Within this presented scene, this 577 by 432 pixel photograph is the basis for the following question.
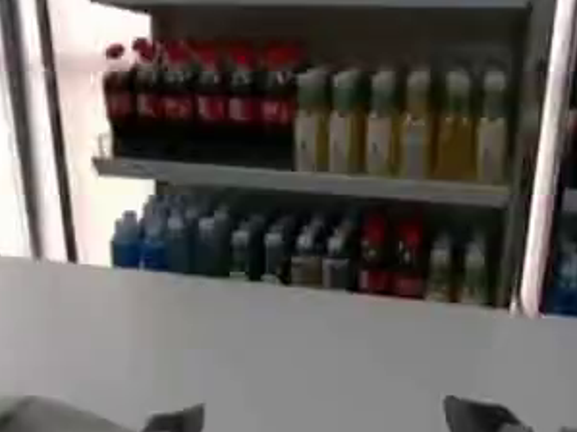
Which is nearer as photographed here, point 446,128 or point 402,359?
point 402,359

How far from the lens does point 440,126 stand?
48.81 inches

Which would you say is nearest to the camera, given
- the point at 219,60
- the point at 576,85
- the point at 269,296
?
the point at 269,296

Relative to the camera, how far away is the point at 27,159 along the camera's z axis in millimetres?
2226

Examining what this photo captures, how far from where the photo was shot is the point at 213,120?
1.365 meters

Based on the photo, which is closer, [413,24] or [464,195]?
[464,195]

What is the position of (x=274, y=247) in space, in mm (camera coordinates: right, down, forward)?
(-28, 70, 1379)

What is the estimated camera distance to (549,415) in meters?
0.375

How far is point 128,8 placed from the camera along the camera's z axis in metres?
1.531

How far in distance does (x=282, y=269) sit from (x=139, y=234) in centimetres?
35.5

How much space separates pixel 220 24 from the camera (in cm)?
164.0

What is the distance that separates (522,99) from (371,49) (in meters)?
0.493

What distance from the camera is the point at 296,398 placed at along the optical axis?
39.5cm

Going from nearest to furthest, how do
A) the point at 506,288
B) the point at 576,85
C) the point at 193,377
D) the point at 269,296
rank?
the point at 193,377 < the point at 269,296 < the point at 576,85 < the point at 506,288

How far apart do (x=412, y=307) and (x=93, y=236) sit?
74.28 inches

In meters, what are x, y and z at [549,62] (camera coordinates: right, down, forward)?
(0.417, -0.243, 1.032)

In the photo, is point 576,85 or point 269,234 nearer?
point 576,85

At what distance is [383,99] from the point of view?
126.6 centimetres

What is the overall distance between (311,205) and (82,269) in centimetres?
99.0

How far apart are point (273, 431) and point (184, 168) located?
1.052 m

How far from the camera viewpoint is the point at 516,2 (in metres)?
1.163

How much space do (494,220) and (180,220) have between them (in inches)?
27.23

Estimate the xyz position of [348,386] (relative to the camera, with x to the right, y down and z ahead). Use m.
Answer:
(0.039, 0.111, 0.408)
